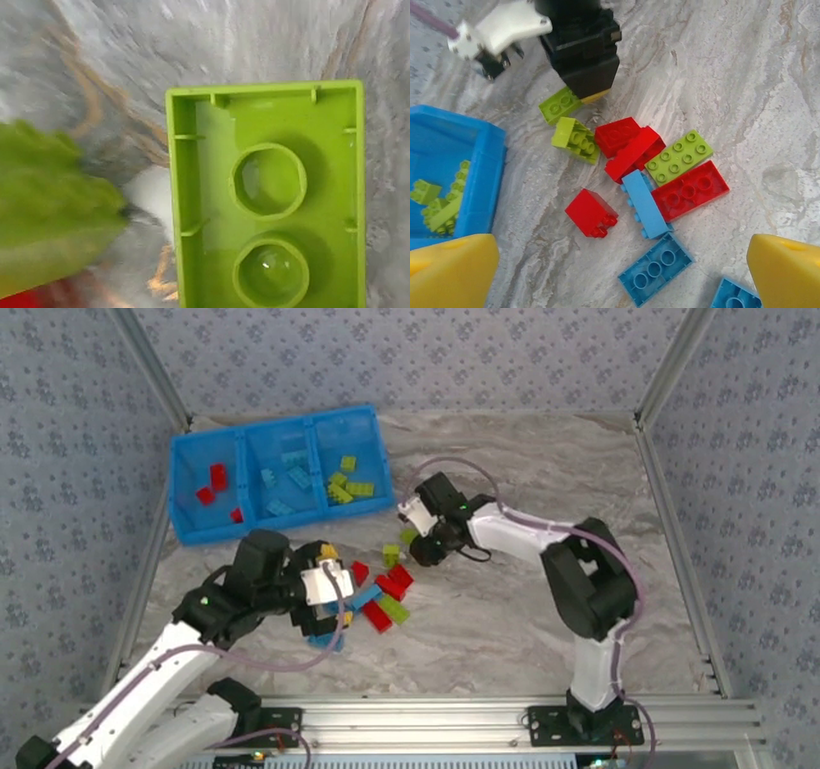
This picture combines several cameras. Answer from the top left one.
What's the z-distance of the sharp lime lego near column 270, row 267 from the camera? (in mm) about 83 millimeters
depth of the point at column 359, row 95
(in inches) about 2.9 inches
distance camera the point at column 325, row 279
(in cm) about 8.1 centimeters
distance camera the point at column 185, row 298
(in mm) about 80 millimeters
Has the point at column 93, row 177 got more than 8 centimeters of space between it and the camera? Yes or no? yes
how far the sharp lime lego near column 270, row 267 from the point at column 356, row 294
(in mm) about 16 millimeters
